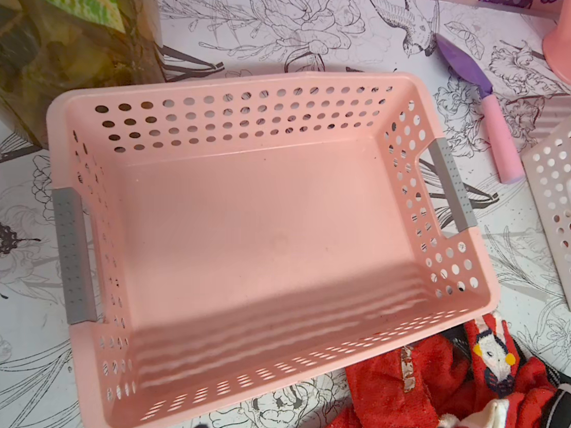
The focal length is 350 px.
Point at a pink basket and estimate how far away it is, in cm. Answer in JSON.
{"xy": [279, 263], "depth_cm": 31.6}
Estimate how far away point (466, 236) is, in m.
0.290
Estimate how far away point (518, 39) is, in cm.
50.8
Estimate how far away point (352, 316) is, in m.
0.321
